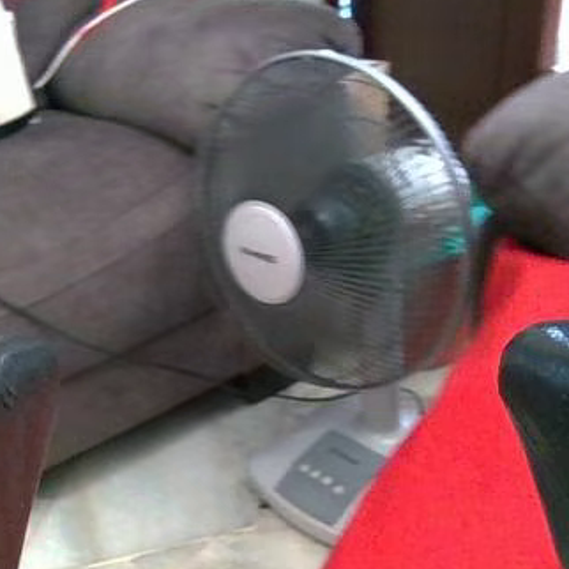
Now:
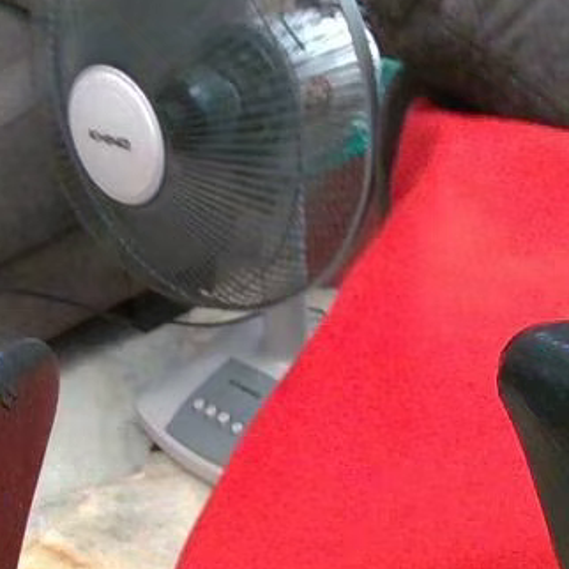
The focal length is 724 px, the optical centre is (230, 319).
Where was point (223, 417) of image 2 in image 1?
[326, 480]
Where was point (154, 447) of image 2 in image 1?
[263, 505]
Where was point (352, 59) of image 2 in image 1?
[452, 205]
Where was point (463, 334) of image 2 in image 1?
hidden
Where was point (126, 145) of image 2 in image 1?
[272, 260]
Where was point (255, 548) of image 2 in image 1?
[383, 566]
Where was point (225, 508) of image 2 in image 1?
[357, 538]
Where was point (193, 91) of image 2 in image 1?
[321, 217]
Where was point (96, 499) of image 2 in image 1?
[213, 546]
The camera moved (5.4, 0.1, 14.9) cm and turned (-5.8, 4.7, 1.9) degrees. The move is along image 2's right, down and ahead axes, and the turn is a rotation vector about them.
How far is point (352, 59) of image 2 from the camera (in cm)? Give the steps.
In image 1: (452, 205)
Lens distortion: small
With the camera's turn undone = (452, 205) rotated by (5.8, -4.7, -1.9) degrees = (387, 125)
Shift in y = 125 - 59 = 66 px
Pixels from centre = 125 - 319 = -194 px
Depth = (focal length * move down - pixels from centre * move ahead) / shift = (724 * 0.1 - (-194) * 14.9) / 66 = (72.4 - (-2890.6)) / 66 = 2963 / 66 = 44.9 cm
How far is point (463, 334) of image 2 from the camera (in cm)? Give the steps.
In image 1: hidden, so can't triangulate
Depth: about 30.8 cm
